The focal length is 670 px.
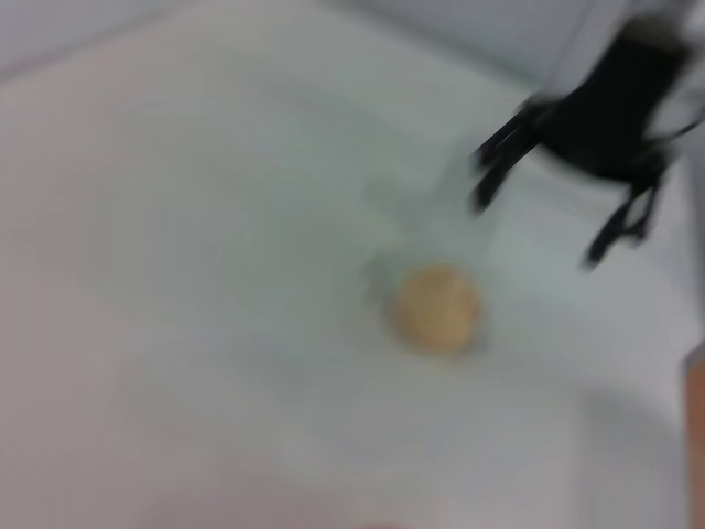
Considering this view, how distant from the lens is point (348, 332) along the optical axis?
44.0 centimetres

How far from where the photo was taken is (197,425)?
35.4 centimetres

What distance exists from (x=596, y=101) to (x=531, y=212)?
0.270 m

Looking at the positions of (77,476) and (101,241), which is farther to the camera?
(101,241)

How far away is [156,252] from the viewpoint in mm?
443

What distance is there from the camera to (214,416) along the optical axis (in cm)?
36.2

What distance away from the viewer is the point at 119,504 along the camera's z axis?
1.019 ft

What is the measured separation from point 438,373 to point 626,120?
0.188 metres

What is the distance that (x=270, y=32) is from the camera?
0.775m

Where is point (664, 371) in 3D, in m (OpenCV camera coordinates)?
(0.242, 0.080, 0.514)

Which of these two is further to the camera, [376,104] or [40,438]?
[376,104]

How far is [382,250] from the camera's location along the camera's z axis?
52.0 cm

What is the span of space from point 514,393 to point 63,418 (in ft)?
0.901

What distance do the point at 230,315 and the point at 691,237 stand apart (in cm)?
52.7

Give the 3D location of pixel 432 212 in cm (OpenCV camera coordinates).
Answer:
(7.6, -4.8, 58.4)

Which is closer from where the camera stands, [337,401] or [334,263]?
[337,401]

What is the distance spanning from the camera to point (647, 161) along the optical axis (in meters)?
0.381

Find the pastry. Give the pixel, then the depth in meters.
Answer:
(435, 308), 0.439 meters
